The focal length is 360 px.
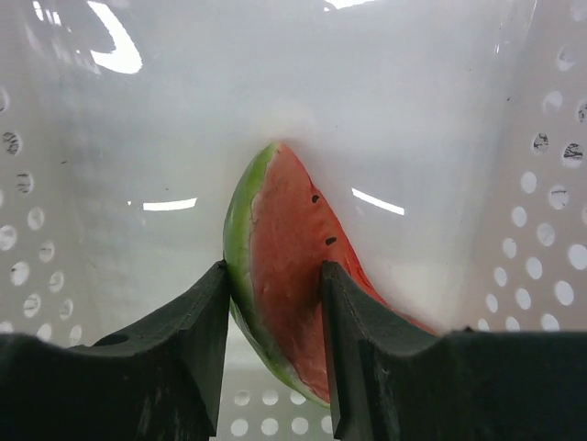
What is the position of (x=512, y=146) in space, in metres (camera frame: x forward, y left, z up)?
(0.147, -0.089, 0.032)

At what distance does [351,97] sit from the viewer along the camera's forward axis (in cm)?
14.1

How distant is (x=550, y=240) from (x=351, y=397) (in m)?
0.111

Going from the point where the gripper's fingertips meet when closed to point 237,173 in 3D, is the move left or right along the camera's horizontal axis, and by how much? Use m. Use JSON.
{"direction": "left", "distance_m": 0.019}

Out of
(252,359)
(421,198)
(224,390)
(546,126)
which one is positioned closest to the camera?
(224,390)

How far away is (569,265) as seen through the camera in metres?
0.127

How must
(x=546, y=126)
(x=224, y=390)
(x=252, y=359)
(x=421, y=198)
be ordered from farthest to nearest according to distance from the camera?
(x=252, y=359) > (x=421, y=198) > (x=546, y=126) > (x=224, y=390)

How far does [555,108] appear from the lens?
0.421 feet

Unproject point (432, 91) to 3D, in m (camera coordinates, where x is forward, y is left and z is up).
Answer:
(0.141, -0.054, 0.052)

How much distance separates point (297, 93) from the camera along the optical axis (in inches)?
5.49

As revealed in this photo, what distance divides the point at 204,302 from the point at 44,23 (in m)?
0.117

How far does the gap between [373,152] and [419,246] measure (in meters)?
0.053

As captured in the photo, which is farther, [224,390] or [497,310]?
[497,310]

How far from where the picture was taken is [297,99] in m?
0.141

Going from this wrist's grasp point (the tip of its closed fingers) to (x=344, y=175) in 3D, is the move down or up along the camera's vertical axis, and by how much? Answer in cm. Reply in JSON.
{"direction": "up", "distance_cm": 4.0}

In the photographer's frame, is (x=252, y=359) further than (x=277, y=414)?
Yes

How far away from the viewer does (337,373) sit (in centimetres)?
9.1

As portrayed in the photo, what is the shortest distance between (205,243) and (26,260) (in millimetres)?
68

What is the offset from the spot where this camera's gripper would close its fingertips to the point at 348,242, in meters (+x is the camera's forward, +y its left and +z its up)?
(0.016, -0.030, 0.011)

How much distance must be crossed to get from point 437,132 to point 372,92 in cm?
3.3

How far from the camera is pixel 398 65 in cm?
13.7

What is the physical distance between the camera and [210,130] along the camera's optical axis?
144 mm

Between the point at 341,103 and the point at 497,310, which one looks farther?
the point at 497,310

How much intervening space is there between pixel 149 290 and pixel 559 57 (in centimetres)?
19.7

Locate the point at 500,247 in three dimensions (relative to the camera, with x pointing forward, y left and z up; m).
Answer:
(0.163, -0.093, -0.011)

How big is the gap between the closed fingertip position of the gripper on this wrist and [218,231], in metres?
0.037

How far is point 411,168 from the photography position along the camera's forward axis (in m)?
0.155
